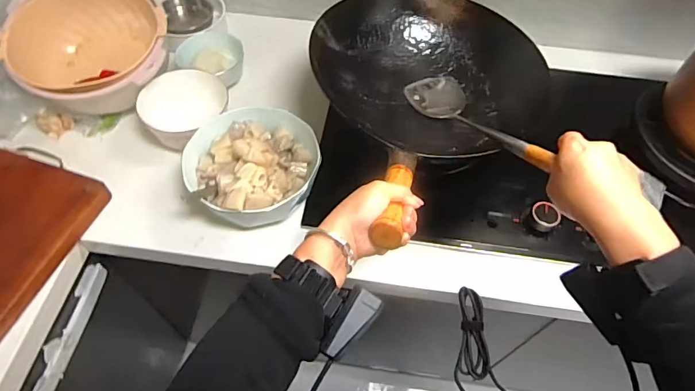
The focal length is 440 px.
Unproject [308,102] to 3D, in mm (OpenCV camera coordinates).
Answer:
(-78, -185, 871)

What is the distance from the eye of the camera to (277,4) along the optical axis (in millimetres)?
1026

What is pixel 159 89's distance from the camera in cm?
76.2

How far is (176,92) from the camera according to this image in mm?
767

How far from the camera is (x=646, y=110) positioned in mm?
783

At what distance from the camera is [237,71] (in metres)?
0.88

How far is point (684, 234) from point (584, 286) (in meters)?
0.52

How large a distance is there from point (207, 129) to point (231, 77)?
202 millimetres

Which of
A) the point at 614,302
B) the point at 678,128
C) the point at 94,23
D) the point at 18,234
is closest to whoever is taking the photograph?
the point at 614,302

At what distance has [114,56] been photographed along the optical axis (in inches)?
34.33

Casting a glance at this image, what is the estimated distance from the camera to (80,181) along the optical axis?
71.1cm

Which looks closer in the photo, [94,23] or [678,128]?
[678,128]

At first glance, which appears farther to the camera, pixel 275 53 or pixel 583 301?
pixel 275 53

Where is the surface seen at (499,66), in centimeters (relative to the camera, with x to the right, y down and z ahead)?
(24.3, -20.7, 70.5)

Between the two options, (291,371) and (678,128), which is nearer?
(291,371)

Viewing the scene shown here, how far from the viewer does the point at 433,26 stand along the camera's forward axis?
792 mm

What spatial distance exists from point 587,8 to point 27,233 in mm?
1087

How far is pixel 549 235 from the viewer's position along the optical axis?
2.321ft

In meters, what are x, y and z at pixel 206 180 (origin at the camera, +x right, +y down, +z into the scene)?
(-0.217, -0.023, 0.678)

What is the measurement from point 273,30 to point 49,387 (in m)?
0.82

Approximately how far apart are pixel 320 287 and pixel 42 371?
55.3 centimetres

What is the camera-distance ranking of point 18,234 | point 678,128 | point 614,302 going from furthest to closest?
point 678,128
point 18,234
point 614,302

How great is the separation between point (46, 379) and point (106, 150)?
0.39 metres
